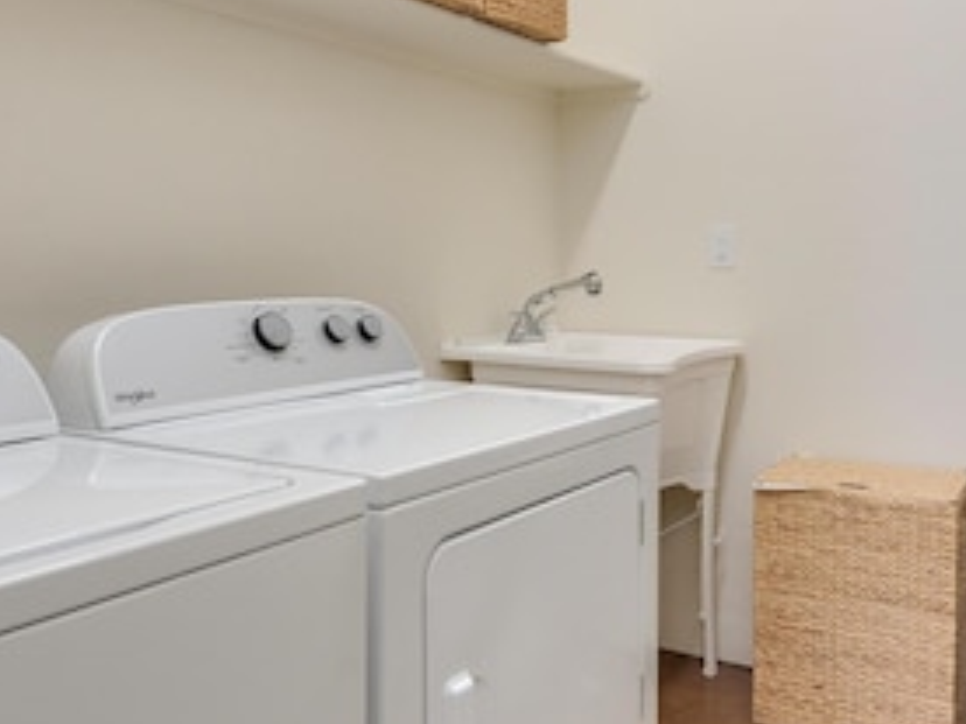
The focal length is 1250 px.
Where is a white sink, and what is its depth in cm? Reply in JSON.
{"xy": [638, 375], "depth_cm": 214.0}
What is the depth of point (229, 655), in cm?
102.6
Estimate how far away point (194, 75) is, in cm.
182.9
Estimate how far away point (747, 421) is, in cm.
251.3
